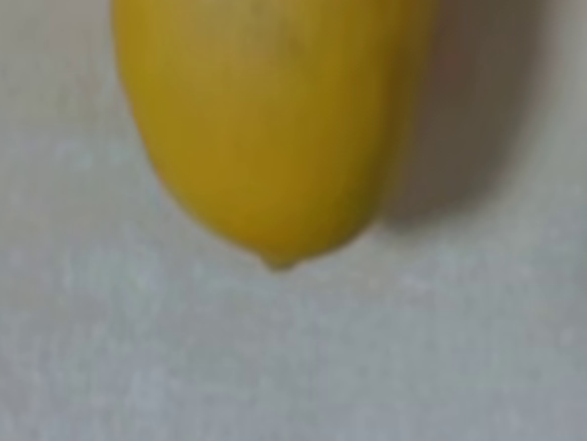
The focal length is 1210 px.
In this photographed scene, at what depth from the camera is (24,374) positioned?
11.77 inches

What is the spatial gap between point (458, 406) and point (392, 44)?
0.361ft

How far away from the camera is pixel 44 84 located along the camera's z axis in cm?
27.3

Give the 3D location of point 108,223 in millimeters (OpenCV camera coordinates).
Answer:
(-43, 1, 283)

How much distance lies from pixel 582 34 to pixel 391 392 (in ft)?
0.311

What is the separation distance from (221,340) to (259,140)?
0.295 feet

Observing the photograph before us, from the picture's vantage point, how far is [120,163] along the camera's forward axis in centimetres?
27.7

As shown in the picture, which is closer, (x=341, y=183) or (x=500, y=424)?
(x=341, y=183)

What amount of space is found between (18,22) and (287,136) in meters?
0.089

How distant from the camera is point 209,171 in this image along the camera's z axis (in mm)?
218

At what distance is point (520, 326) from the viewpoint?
0.914 ft

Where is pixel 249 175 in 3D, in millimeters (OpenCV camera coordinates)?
(-8, -8, 215)

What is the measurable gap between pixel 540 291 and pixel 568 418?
3.2cm

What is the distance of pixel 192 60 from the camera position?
0.207 m

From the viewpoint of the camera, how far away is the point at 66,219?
0.284 meters

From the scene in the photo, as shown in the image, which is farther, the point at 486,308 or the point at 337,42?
the point at 486,308

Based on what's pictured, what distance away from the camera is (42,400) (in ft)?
0.987

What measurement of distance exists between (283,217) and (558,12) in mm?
80

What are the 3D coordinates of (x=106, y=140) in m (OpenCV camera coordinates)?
(-0.042, -0.018, 0.276)

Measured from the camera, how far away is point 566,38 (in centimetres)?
25.5

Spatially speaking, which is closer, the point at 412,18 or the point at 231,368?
the point at 412,18
